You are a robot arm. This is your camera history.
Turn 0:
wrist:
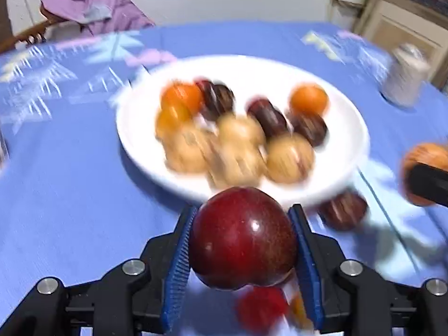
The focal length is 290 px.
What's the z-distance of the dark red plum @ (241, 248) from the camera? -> 9.1 cm
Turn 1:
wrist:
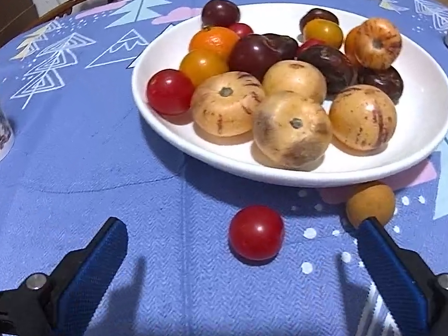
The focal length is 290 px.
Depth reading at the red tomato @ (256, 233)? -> 12.9 cm
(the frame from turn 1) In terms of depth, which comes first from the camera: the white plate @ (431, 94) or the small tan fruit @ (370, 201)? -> The small tan fruit
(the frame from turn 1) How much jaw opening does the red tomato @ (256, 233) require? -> 2.7 cm
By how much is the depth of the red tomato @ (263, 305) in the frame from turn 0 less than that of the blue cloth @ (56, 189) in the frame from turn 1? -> 2.4 cm
